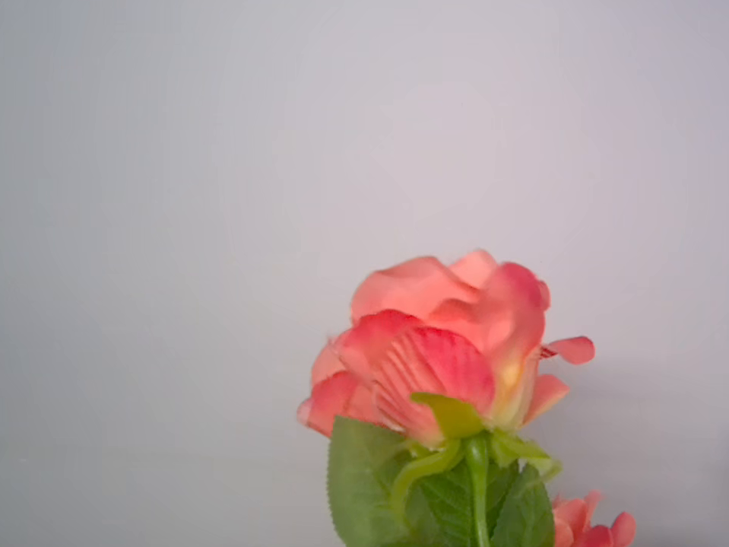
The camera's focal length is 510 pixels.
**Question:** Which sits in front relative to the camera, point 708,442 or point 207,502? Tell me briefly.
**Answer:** Point 708,442 is closer to the camera.

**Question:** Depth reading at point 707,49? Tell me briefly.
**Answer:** That's 278 mm.

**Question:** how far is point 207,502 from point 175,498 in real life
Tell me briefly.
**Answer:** About 23 mm.

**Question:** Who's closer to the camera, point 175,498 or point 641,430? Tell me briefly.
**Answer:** It looks like point 641,430 is nearer.

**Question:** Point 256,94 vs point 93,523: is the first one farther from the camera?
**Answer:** no

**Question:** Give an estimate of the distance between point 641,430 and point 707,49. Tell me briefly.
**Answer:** 233 mm or so.

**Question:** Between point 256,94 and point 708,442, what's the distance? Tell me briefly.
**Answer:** Just about 365 mm.

